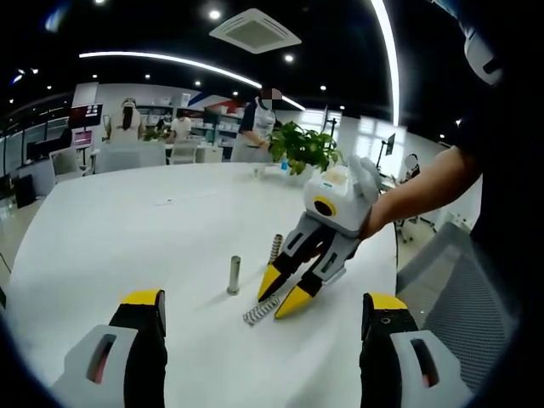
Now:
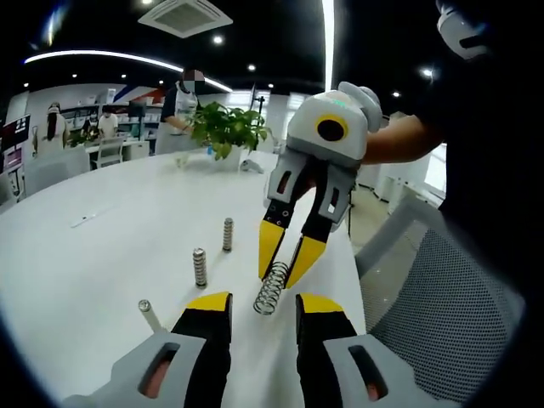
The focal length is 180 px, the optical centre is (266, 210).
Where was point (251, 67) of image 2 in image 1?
[322, 88]
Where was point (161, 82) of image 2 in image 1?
[235, 93]
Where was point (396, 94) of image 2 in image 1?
[458, 122]
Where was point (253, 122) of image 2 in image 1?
[326, 145]
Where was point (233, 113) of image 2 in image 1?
[308, 134]
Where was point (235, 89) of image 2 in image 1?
[308, 108]
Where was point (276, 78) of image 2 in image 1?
[347, 101]
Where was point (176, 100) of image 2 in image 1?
[255, 115]
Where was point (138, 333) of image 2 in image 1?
[212, 288]
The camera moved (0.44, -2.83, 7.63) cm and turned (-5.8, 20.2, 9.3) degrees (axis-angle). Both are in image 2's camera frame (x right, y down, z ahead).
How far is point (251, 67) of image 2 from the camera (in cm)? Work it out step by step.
Match in image 1: (322, 88)
Lens distortion: too large to triangulate
Depth ≈ 341.9 cm
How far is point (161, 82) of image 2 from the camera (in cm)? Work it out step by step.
Match in image 1: (235, 93)
Lens distortion: too large to triangulate
Depth ≈ 361.3 cm
